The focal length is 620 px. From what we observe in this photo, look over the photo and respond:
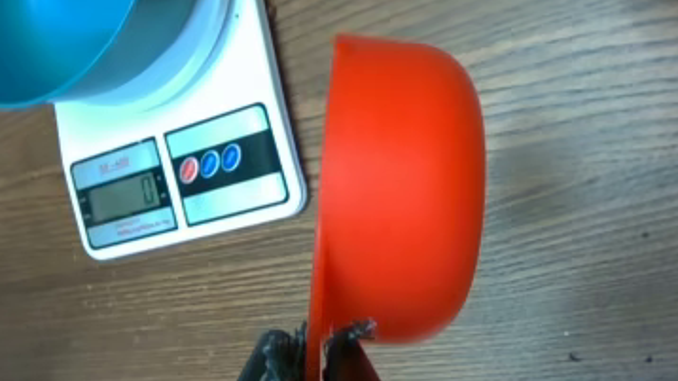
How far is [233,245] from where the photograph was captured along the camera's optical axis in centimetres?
35.8

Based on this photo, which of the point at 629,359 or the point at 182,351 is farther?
the point at 182,351

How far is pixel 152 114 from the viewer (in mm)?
350

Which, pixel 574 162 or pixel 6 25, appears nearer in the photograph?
pixel 574 162

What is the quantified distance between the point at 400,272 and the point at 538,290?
0.703 ft

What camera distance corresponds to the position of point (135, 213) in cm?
36.2

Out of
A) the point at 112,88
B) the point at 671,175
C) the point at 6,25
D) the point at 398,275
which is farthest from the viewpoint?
the point at 6,25

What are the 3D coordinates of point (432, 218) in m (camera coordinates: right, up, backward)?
(0.015, -0.004, -0.102)

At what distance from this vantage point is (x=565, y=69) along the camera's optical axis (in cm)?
29.0

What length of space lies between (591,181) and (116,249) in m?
0.27

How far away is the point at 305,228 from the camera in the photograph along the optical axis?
1.118 ft

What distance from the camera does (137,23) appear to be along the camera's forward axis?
26.8 cm

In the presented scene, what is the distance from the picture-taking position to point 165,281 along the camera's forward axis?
0.38 meters

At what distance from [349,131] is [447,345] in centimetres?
23.4

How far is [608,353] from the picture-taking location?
0.29 metres

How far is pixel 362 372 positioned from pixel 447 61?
0.06 m

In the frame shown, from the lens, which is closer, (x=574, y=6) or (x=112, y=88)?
(x=574, y=6)

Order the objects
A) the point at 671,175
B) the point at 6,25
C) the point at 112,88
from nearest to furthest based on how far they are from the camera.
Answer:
the point at 671,175 → the point at 112,88 → the point at 6,25

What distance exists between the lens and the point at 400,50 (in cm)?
11.4

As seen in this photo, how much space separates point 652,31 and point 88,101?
0.29 m

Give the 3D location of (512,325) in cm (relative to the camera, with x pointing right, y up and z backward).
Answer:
(8.2, -6.4, -30.1)

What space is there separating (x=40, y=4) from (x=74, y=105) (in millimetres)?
63

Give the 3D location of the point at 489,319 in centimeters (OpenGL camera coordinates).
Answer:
(7.3, -6.2, -30.5)
